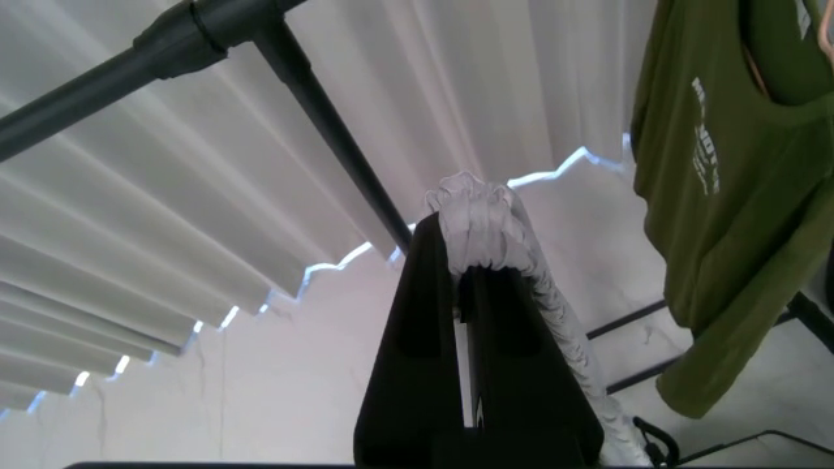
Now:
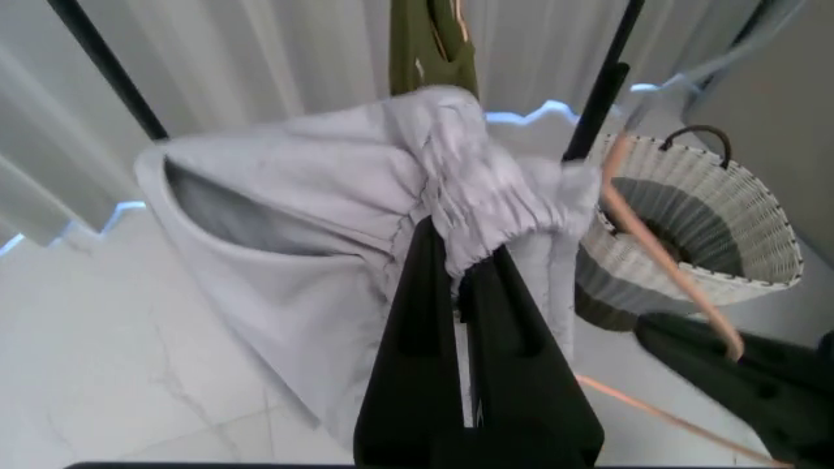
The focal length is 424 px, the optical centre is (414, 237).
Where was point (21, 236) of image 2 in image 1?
[236, 308]
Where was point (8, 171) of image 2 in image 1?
[225, 255]
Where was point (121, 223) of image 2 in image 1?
[312, 286]
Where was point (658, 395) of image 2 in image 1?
out of view
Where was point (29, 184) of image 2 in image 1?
[239, 264]
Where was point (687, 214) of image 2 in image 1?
out of view
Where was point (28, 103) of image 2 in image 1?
[235, 196]
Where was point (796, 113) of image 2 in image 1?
out of view
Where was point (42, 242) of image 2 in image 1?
[252, 312]
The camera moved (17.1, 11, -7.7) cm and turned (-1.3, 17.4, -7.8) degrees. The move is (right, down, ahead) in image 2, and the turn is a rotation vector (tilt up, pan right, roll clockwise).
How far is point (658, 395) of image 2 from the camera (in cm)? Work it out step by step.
Match in image 1: out of view, so can't triangulate
Estimated depth: about 114.4 cm
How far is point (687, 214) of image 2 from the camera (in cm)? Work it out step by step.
Match in image 1: out of view, so can't triangulate
Estimated depth: about 112.4 cm
